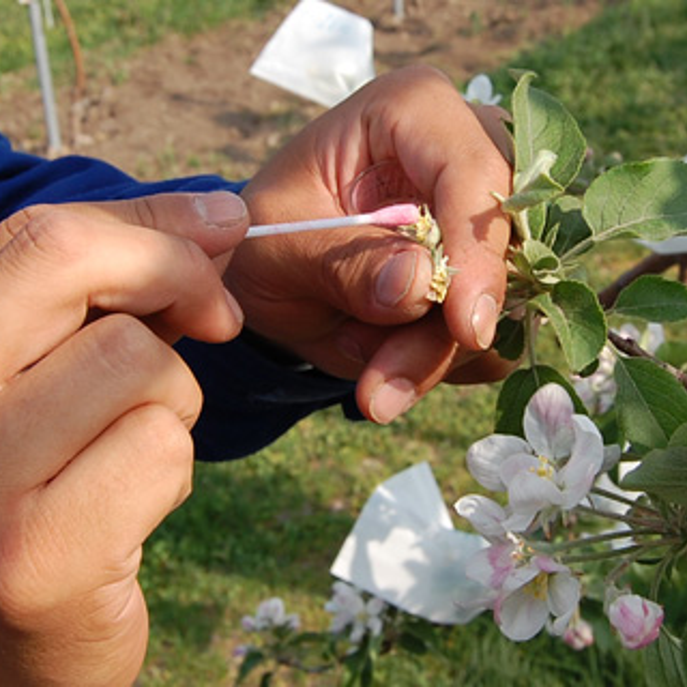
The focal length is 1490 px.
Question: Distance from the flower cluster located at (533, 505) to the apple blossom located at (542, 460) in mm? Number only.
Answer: 19

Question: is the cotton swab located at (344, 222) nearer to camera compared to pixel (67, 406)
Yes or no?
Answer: No.

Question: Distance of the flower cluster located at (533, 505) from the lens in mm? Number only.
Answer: 384

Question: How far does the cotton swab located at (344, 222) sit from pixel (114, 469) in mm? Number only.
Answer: 107

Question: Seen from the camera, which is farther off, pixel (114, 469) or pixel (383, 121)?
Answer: pixel (383, 121)

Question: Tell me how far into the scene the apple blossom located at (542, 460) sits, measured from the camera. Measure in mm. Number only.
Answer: 400

